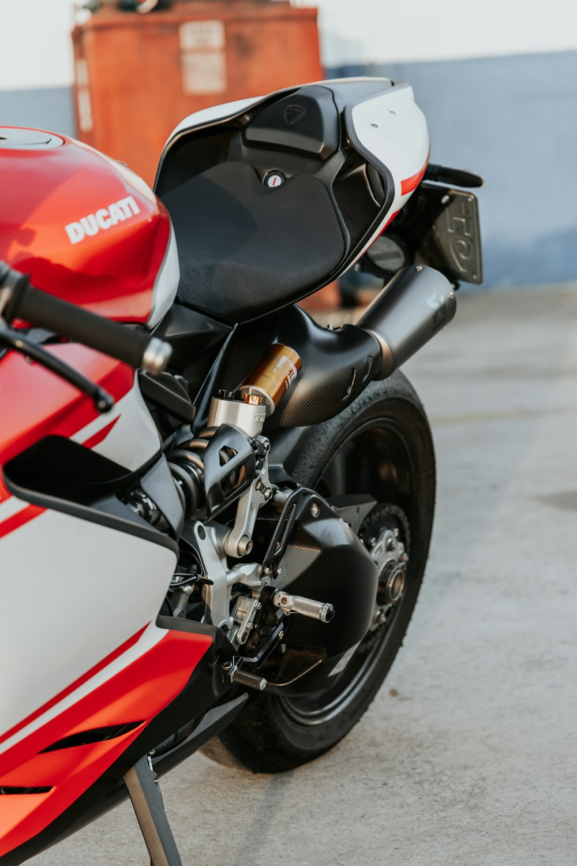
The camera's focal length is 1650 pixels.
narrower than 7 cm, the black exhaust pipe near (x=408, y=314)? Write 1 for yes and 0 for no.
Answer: 0
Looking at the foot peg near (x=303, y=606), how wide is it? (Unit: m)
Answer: Around 0.024 m
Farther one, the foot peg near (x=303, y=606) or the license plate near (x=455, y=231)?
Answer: The license plate
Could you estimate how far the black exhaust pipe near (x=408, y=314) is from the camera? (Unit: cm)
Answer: Around 252.2 cm
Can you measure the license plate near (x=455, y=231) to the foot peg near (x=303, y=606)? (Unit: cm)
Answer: Around 70.7 cm
